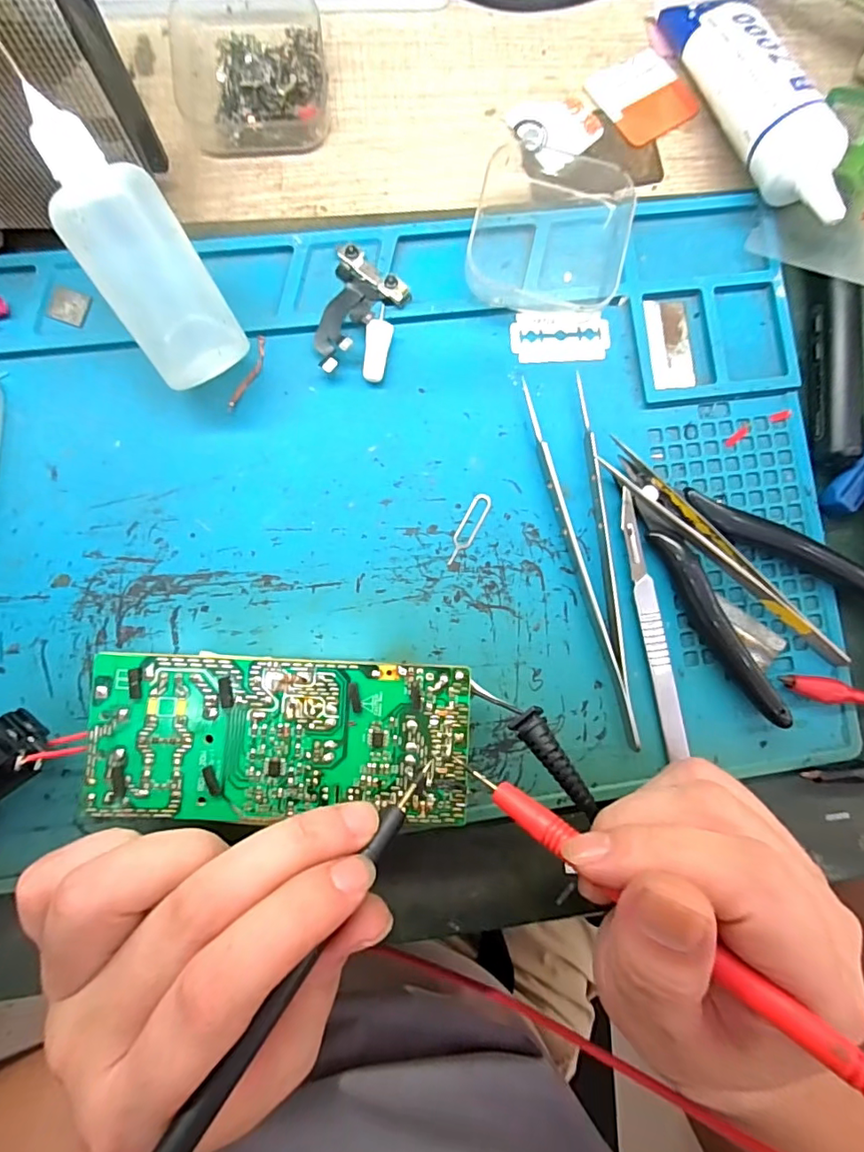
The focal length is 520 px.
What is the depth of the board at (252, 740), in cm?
19.7
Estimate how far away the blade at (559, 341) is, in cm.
22.4
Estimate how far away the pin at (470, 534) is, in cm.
21.6
